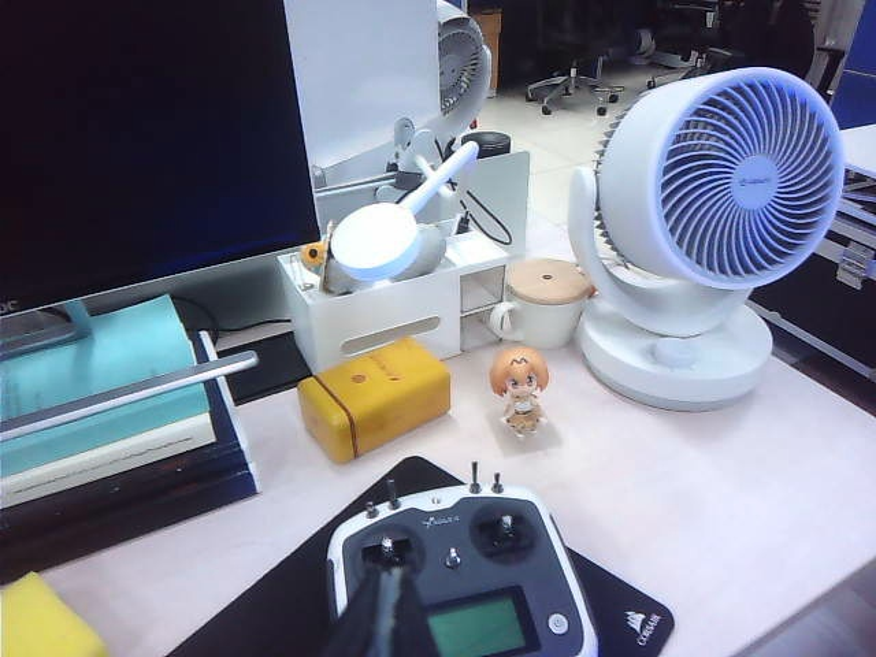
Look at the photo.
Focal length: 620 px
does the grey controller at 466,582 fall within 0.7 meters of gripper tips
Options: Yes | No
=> Yes
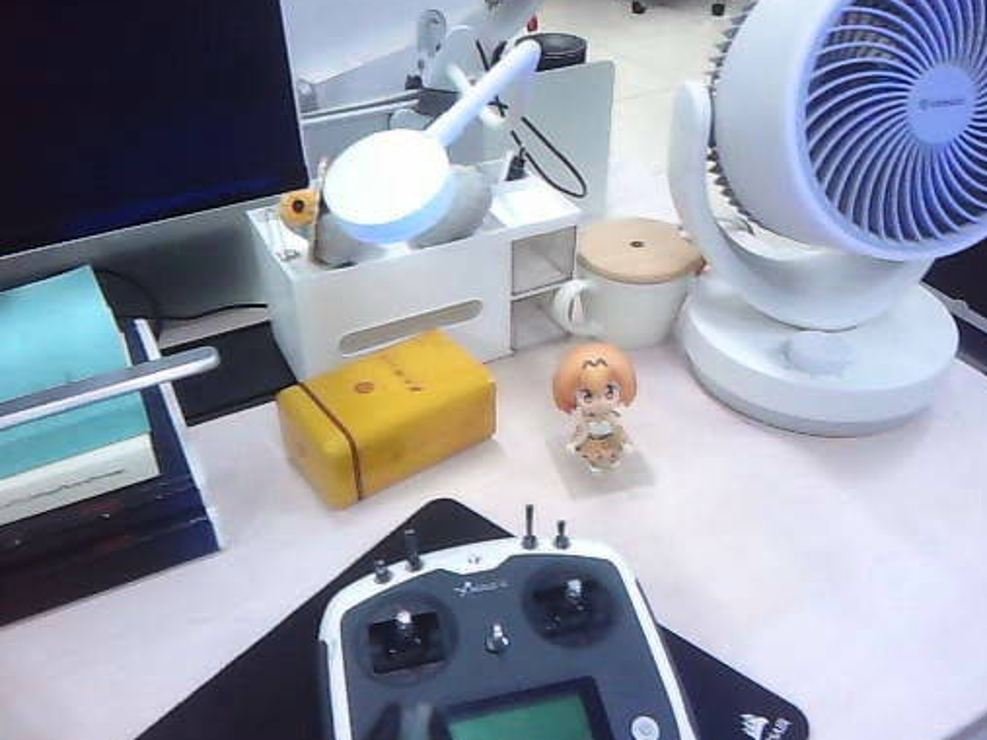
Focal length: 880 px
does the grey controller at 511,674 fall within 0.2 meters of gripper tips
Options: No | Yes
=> No
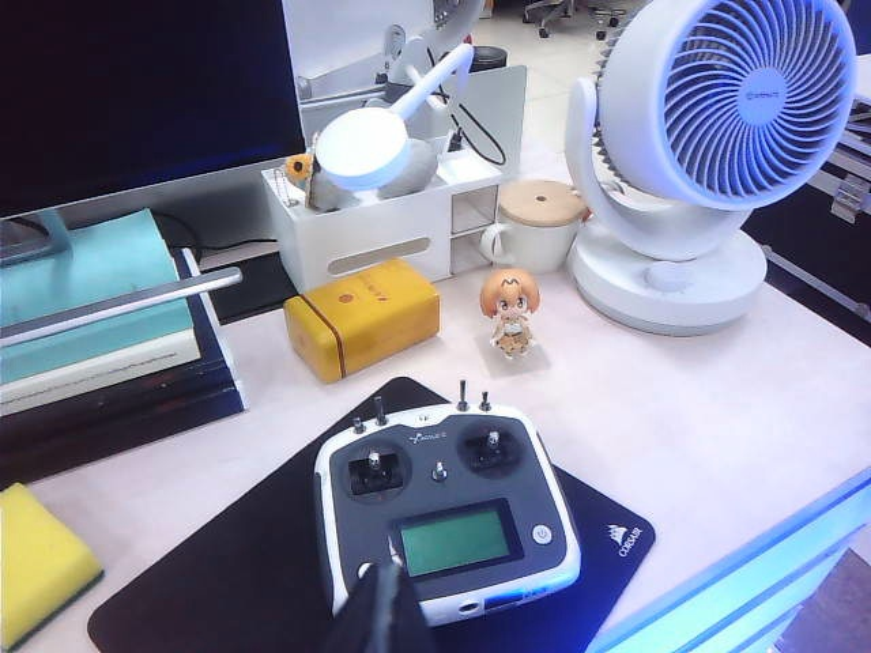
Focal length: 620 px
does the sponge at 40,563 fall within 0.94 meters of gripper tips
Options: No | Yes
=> Yes
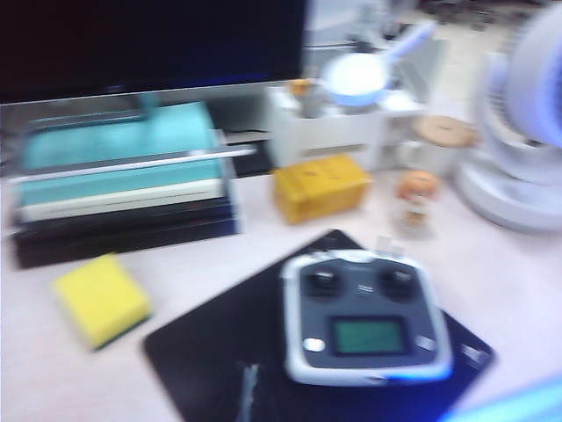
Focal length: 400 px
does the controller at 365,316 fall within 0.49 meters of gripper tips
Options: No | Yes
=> Yes
